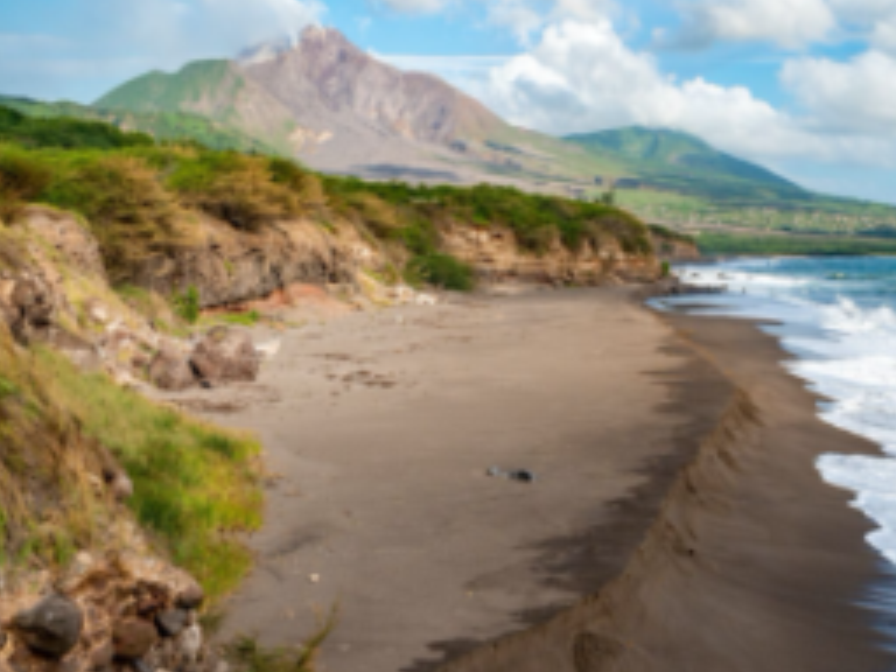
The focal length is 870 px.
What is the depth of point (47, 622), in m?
3.611
